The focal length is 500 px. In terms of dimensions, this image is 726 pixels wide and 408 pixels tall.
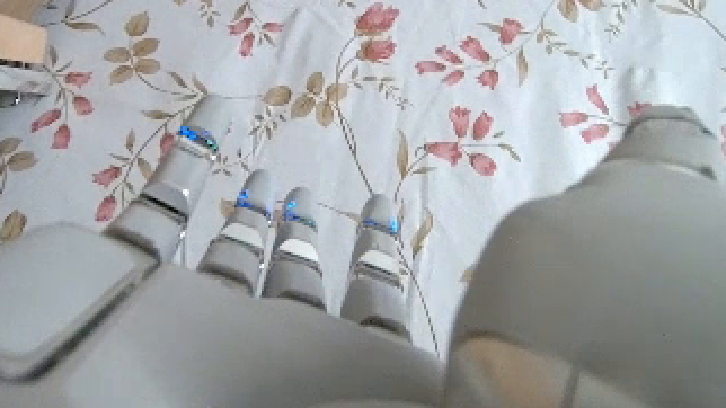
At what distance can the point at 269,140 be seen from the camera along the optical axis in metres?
0.383

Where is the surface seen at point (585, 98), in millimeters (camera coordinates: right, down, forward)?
(181, -81, 425)

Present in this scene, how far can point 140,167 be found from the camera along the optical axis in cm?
36.5

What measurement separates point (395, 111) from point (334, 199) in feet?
0.285

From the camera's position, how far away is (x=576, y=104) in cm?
42.2

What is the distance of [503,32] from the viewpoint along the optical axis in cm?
44.3

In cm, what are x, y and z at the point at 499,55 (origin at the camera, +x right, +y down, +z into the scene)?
(11.4, -11.8, 43.3)

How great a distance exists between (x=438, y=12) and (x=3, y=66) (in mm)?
356

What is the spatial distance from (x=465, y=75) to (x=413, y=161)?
8.9cm

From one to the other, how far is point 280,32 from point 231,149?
0.112m

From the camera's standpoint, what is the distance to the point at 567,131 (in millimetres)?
412

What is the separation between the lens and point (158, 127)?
378mm

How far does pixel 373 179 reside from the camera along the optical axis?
0.381 m

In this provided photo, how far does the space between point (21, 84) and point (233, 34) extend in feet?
0.558

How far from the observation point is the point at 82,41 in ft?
1.310

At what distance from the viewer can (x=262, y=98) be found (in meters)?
0.397

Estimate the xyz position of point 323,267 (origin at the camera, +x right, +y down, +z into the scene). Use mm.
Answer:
(-29, 40, 347)
